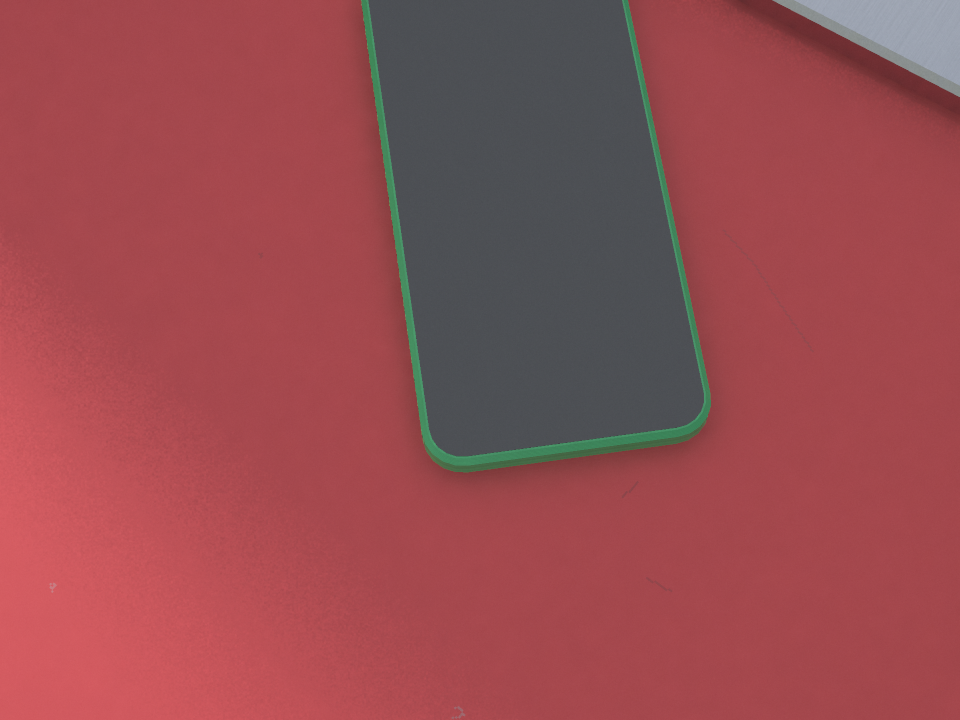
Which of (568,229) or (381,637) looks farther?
(568,229)

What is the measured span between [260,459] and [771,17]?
7.76 inches

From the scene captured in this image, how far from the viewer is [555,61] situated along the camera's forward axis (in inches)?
20.85

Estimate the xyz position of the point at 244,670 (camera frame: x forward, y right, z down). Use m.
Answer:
(0.467, -0.059, 0.078)

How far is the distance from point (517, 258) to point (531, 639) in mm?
104

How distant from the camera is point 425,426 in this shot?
19.10 inches

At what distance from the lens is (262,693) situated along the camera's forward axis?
0.465 meters

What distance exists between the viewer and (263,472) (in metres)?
0.488

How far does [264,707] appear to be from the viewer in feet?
1.520

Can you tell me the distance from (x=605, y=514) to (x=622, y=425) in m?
0.024

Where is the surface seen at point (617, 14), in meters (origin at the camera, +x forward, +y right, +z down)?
(0.536, 0.040, -0.100)

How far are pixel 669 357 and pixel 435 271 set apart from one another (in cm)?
6.8

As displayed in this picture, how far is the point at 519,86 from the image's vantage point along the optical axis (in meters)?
0.526

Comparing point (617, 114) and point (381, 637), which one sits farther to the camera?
point (617, 114)

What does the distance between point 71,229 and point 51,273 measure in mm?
14

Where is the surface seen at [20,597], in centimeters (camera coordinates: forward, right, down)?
(47.5, -11.8, 6.1)

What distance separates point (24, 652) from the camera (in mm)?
469

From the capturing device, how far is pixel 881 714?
1.513 ft

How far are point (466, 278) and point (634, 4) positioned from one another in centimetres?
10.7

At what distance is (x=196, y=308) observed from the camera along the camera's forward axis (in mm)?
508
